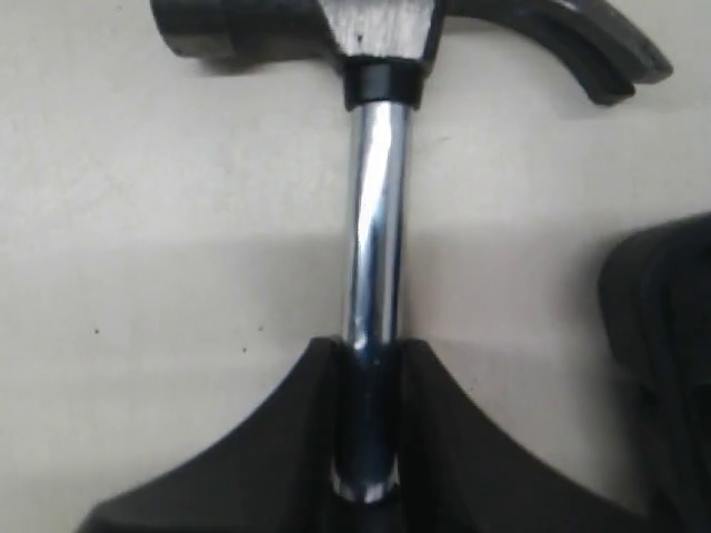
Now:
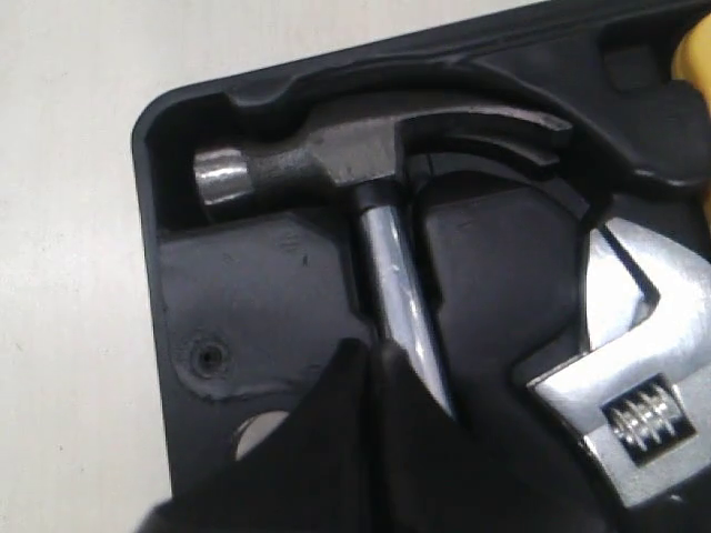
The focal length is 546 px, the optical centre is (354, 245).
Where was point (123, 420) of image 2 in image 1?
out of view
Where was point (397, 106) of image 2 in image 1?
out of view
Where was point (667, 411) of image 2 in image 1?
out of view
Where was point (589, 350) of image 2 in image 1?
out of view
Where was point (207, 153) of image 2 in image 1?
out of view
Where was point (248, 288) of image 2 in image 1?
out of view
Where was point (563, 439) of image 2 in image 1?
out of view
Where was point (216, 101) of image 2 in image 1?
out of view
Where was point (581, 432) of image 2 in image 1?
out of view
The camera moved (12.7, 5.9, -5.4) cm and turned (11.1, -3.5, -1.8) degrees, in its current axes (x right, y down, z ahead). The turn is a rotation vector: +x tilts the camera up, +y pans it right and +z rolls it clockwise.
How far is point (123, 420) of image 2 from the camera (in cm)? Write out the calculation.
In image 1: out of view, so can't triangulate
Estimated depth ≈ 16.5 cm
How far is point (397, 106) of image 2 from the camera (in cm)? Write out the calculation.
In image 1: out of view, so can't triangulate
Estimated depth ≈ 14.9 cm
